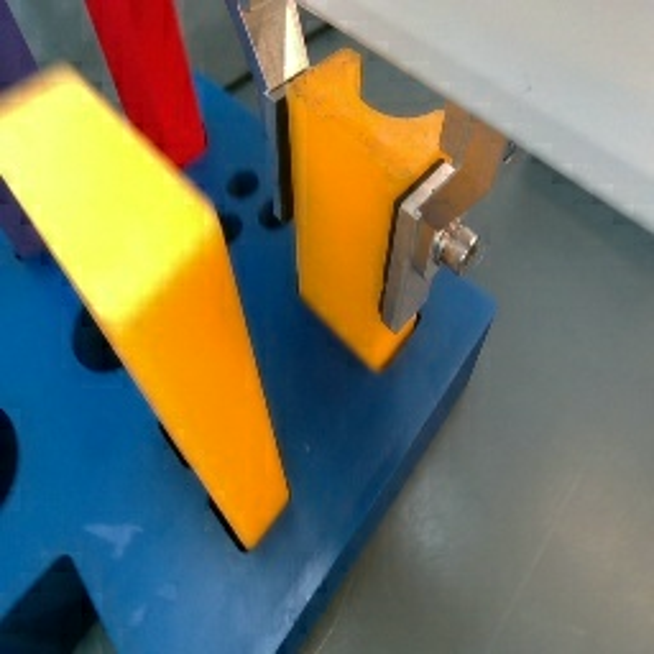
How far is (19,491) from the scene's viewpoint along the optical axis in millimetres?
146

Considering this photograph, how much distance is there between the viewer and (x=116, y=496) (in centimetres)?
14.3

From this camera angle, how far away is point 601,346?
0.220m

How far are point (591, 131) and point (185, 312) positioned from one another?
0.216 feet

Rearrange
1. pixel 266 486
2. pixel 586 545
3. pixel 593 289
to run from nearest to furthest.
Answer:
pixel 266 486, pixel 586 545, pixel 593 289

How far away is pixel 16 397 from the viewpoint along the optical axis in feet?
0.535

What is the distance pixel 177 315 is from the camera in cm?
6.1

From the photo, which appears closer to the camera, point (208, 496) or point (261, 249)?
point (208, 496)

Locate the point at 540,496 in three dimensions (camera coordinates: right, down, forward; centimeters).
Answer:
(10.4, 5.9, 18.6)

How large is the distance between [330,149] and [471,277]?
155 mm

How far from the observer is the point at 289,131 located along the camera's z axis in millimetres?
133

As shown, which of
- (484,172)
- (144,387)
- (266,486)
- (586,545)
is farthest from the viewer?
(586,545)

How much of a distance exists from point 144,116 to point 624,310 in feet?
0.912

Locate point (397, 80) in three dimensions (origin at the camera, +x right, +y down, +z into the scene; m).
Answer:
(0.068, -0.162, 0.345)

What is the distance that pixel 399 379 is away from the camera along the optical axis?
0.160 meters

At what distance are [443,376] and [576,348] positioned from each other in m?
0.112

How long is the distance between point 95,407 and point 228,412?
0.104 metres

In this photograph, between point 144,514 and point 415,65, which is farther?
point 144,514

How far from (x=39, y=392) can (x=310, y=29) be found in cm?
33.8

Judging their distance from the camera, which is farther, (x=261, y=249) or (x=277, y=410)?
(x=261, y=249)

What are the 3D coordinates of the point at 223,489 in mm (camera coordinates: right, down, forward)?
(-23, 29, 98)

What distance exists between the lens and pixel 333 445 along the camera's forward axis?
14.8 cm

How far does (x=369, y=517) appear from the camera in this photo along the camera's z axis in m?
0.143
